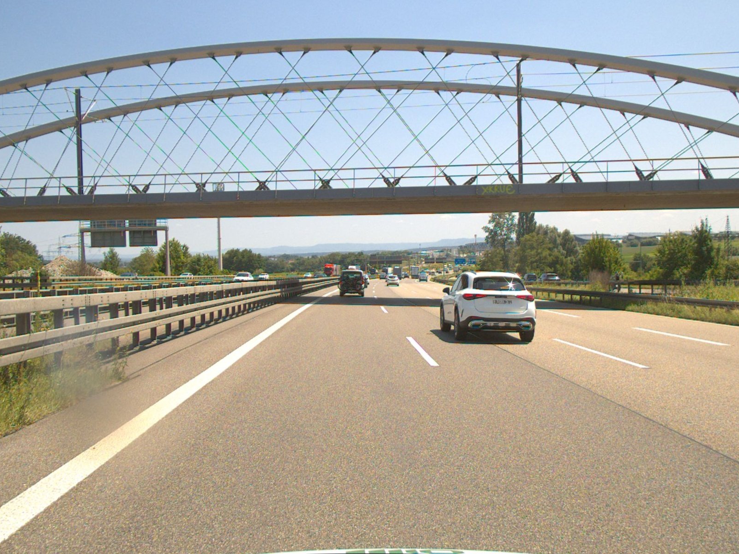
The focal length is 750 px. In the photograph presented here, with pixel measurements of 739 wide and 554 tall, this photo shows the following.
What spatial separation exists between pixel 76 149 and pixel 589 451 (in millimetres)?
50726

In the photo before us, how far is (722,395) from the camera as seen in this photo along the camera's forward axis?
996 centimetres

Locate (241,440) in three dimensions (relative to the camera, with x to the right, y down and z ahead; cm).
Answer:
(-118, 144, 687)

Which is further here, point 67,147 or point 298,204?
point 67,147

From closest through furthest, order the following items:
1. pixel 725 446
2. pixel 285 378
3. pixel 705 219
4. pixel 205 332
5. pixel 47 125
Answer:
pixel 725 446 → pixel 285 378 → pixel 205 332 → pixel 47 125 → pixel 705 219

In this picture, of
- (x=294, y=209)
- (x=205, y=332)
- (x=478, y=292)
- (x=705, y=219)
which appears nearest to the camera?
(x=478, y=292)

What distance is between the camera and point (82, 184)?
51319 mm

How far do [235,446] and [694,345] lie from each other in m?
13.8

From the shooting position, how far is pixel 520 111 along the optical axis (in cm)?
4546

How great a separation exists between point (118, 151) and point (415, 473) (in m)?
42.9

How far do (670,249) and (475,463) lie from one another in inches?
3155

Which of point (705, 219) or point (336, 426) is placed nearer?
point (336, 426)

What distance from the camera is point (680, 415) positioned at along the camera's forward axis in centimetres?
843

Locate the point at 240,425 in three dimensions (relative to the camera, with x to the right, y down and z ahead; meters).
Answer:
(-1.29, 1.42, 7.47)

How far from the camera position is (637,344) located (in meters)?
17.4

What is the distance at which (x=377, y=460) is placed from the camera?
6.18 metres

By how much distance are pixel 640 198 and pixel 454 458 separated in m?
39.1

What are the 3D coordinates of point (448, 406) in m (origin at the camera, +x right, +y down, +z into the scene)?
(0.92, 1.45, 8.77)

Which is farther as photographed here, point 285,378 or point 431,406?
point 285,378

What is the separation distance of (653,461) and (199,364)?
26.5 feet

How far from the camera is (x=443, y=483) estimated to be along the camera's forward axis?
5.48m

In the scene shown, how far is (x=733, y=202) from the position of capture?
45.2 meters

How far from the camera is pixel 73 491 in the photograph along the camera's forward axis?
5.22 metres
